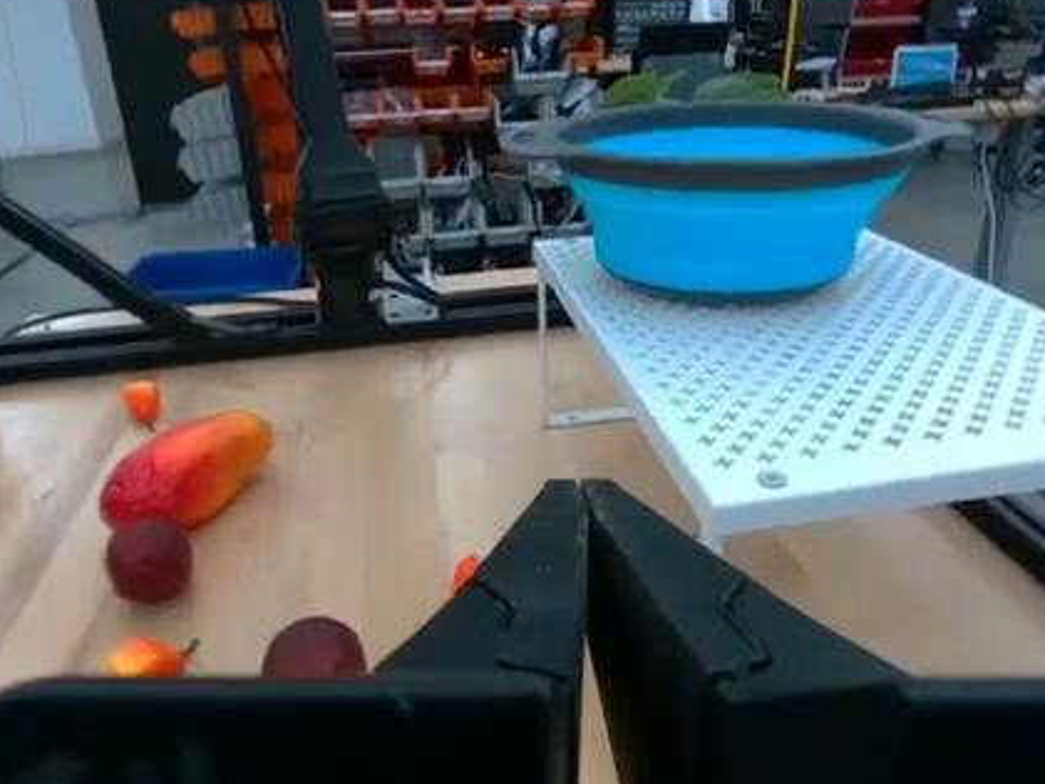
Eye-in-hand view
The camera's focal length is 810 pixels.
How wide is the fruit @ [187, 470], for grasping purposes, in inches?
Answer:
2.4 in
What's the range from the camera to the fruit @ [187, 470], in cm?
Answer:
48.3 cm
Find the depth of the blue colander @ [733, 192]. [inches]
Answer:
14.3 in
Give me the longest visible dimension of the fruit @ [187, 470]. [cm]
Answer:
11.4 cm
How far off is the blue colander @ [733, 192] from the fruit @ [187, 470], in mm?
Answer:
347 mm
